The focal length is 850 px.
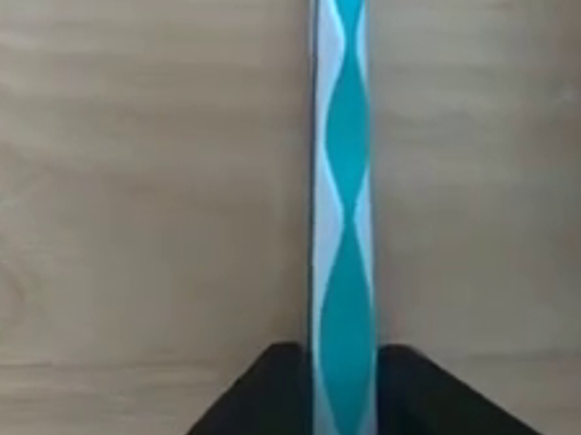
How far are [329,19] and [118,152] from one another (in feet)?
0.10

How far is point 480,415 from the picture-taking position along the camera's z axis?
0.08 meters

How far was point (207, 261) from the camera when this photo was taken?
4.08 inches

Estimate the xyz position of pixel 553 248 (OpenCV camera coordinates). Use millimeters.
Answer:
(34, 4, 109)

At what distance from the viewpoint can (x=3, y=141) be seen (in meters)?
0.10

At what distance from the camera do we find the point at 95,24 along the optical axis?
3.87 inches

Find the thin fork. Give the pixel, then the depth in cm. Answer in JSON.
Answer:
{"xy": [337, 157], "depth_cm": 10.3}

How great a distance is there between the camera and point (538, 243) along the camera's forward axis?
0.11m

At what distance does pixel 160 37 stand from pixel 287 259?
0.03m

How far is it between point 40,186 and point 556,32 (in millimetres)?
65

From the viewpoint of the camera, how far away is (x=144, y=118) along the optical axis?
0.329 feet

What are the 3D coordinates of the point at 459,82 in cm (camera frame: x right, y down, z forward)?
(2.1, -1.7, 10.4)

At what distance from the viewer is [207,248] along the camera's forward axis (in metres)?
0.10

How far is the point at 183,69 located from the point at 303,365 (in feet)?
0.12

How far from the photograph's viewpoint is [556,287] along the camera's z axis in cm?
11.0
